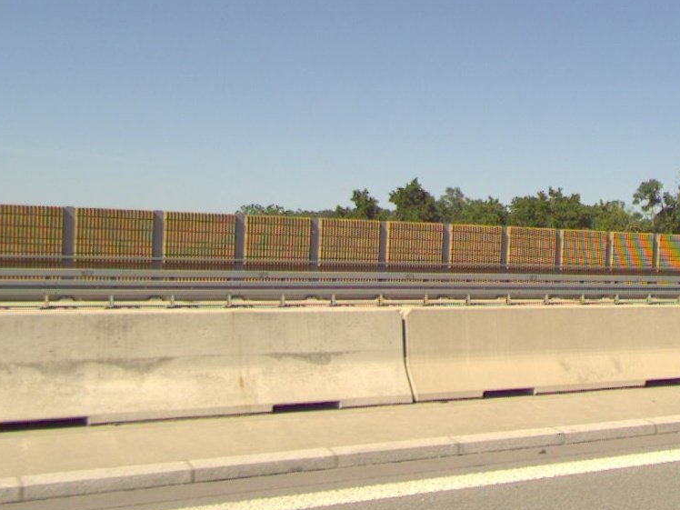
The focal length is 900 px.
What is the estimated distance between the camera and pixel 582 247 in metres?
27.2

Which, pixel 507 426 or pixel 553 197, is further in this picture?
pixel 553 197

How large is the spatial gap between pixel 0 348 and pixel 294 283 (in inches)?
605

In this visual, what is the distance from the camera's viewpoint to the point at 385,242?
2442 cm

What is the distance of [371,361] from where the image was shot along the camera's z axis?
7.81 metres

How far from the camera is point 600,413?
7.47 m

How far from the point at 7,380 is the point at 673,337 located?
6.54 meters

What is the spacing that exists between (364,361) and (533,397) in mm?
1557

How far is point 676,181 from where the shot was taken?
4857 centimetres

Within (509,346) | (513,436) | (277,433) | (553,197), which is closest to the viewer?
(277,433)

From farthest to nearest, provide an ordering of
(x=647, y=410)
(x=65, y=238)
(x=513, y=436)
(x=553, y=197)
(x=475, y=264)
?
(x=553, y=197) → (x=475, y=264) → (x=65, y=238) → (x=647, y=410) → (x=513, y=436)

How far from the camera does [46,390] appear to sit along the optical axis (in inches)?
263

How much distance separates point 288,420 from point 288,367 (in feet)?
2.42

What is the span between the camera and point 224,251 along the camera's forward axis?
22.5 m

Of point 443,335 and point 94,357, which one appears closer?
point 94,357

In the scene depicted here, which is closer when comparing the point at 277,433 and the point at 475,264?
the point at 277,433

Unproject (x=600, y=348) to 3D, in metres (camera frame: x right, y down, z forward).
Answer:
(2.67, 0.92, 8.91)

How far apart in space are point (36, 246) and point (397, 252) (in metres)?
9.21

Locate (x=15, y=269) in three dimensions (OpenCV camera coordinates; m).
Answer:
(-7.03, 0.30, 20.48)

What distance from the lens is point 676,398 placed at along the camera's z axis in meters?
8.09

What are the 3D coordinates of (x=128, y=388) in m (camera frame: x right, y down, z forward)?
(-1.55, 0.96, 6.87)

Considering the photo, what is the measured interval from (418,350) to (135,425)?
2.64 meters

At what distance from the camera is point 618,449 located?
6.62 m
